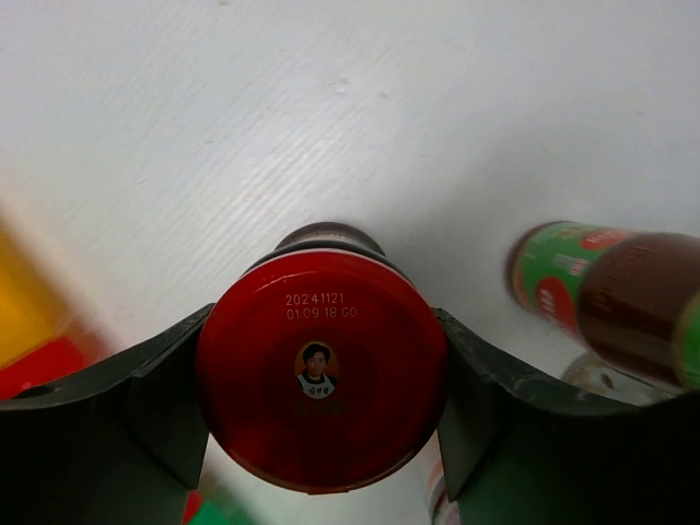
**Quick sanity check: the point at (270,292) more than 20 cm out from the camera?
[A] No
[B] Yes**
[A]

**Tell me the distance between the camera and the point at (499,111).
[A] 42.6 cm
[B] 11.8 cm
[C] 22.4 cm**
[C]

**nearer the camera? the point at (48,319) or the point at (479,504)
[A] the point at (479,504)
[B] the point at (48,319)**
[A]

**Please tell me the depth of the point at (254,74) as seen from the camera.
[A] 22.6 cm
[B] 42.0 cm
[C] 78.1 cm**
[A]

**Is the camera more than 40 cm away from the point at (556,333)?
[A] Yes
[B] No**
[B]

